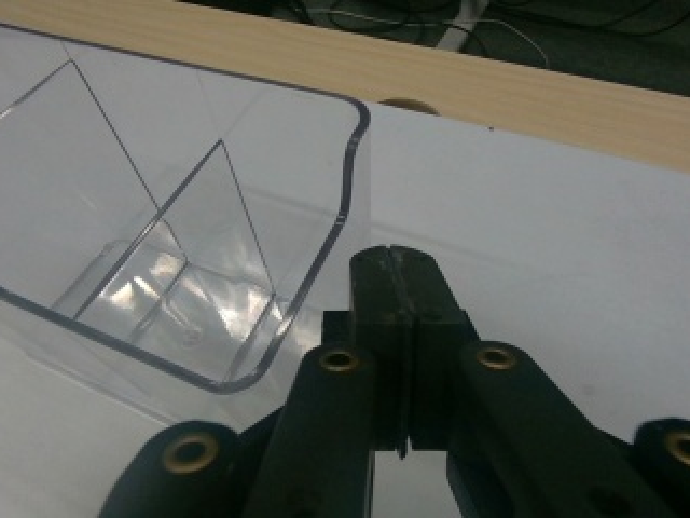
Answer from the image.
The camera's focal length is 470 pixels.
(1) Say which is more distant from the camera: the spot at pixel (512, 216) or the spot at pixel (322, 67).
Solution: Probably the spot at pixel (322, 67).
(2) What's the distance between the spot at pixel (507, 83) and the spot at pixel (143, 324)? Roughly is fine.
Solution: It comes to 0.25 m.
(3) The spot at pixel (143, 324) vs the spot at pixel (481, 454), which is nearer the lens?
Solution: the spot at pixel (481, 454)
(4) The spot at pixel (143, 402) is it farther from camera than the spot at pixel (507, 83)? True or false?
Solution: False.
(5) From the camera, how far is the spot at pixel (408, 152)? Roughly is fine.
Solution: Looks like 0.23 m.
